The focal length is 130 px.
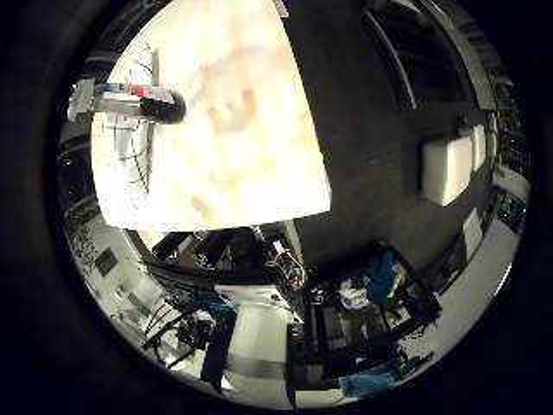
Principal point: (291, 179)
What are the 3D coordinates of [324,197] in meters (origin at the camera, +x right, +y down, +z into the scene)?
(0.047, 0.040, 0.196)

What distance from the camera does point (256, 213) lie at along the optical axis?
201 mm

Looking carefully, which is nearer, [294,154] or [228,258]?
[294,154]

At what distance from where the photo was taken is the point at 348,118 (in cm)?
76.0

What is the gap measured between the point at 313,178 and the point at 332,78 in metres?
0.842

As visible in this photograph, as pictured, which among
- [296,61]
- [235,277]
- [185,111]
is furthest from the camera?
[296,61]

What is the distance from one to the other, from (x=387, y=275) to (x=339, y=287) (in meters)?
0.330

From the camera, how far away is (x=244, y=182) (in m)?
0.191

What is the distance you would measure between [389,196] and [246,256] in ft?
3.486

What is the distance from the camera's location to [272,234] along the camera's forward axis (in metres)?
0.565

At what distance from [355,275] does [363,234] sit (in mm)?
339

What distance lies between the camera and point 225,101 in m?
0.167

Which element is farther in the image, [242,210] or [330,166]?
[330,166]

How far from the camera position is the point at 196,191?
19.4 cm

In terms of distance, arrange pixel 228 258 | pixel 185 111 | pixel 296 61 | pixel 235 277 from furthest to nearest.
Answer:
pixel 296 61, pixel 228 258, pixel 235 277, pixel 185 111

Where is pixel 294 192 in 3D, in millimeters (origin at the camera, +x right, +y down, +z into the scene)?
(2, 31, 194)

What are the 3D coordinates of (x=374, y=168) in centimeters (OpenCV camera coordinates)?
(56.0, -2.5, 81.7)

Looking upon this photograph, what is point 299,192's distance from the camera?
19.4 centimetres

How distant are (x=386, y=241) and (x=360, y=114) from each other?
43.58 inches

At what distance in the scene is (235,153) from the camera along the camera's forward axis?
18.3cm

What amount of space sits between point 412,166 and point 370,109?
586mm

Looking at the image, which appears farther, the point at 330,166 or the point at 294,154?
the point at 330,166

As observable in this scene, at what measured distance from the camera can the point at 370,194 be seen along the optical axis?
85.1cm
